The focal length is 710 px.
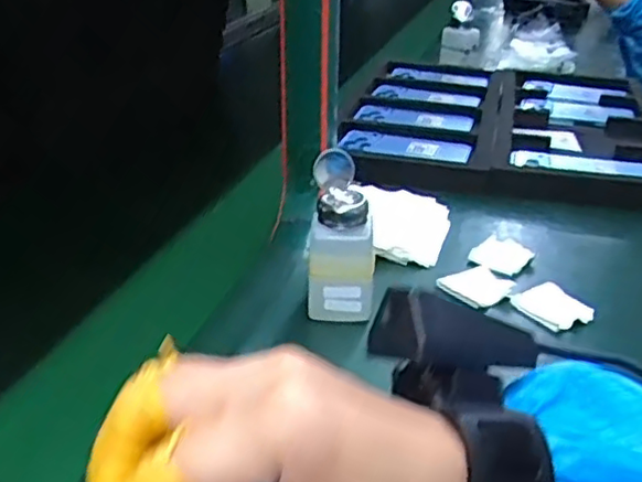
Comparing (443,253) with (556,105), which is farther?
(556,105)

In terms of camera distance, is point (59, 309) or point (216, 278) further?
point (59, 309)

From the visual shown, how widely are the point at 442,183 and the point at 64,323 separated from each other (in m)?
0.870

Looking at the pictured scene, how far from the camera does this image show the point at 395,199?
0.751 meters

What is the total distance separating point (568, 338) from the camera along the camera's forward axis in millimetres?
562

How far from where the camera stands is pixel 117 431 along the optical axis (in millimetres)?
229

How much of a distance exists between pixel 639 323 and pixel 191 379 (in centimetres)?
44.9

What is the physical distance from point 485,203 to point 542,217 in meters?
0.062

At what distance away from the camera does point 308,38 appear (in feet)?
2.050

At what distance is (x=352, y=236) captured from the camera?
54.6cm

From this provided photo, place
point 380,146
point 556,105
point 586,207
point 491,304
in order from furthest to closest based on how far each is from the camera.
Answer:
point 556,105
point 380,146
point 586,207
point 491,304

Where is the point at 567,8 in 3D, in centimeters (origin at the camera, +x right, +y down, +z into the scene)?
(53.7, -50.7, 152.9)

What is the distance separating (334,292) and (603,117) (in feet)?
1.956

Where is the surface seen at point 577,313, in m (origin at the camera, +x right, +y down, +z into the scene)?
(0.211, 0.060, 0.578)

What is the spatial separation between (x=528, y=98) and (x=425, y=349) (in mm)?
842

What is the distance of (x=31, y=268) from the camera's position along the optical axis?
4.233ft

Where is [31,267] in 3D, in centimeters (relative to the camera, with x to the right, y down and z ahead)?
(-52.1, 4.8, 128.9)

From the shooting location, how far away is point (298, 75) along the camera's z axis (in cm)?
64.3

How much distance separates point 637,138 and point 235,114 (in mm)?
747

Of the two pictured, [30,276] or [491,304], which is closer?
[491,304]

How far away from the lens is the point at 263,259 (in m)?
0.687

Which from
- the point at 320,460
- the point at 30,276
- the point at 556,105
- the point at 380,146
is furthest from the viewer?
the point at 30,276

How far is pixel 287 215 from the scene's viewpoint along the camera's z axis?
697 millimetres
